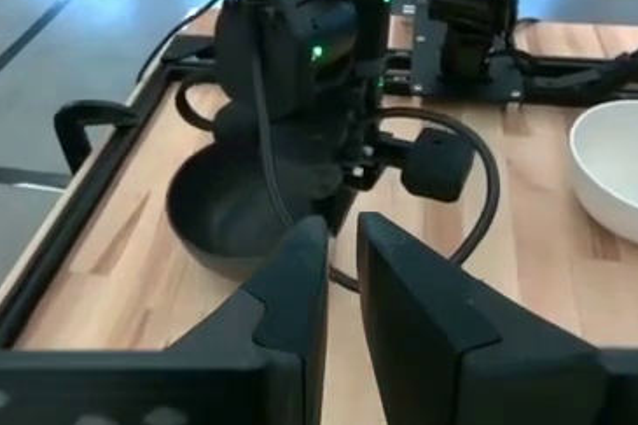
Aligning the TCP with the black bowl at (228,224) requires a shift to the left.
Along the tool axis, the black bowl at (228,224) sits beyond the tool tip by thirty-five centimetres.
